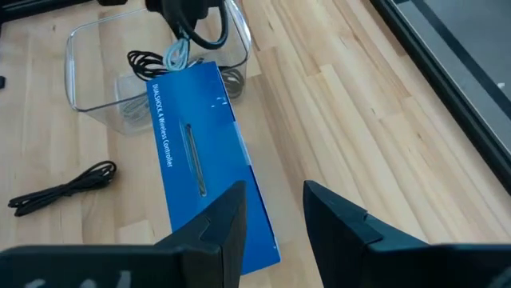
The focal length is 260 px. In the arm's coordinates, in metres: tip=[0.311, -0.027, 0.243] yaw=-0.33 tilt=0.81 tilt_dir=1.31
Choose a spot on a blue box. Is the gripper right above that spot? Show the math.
Blue box: pixel (204, 160)
Where the gripper would land: (276, 243)
Offset right in the picture ≈ -0.051 m
Offset up in the picture ≈ 0.042 m
Picture right, in the arm's axes = (cos(yaw), sin(yaw)) = (cos(-0.33), sin(-0.33)) = (0.946, -0.324)
Picture up, in the arm's axes = (-sin(yaw), cos(yaw)) = (0.324, 0.946)
Move = offset right · picture right + offset up · picture up = -0.051 · (0.946, -0.324) + 0.042 · (0.324, 0.946) = (-0.035, 0.056) m
New position = tip + move = (0.311, -0.027) + (-0.035, 0.056) = (0.276, 0.029) m
Length of the move = √((-0.035)² + 0.056²) = 0.066 m
Lined up (within 0.02 m)? 0.066 ≥ 0.02, so no
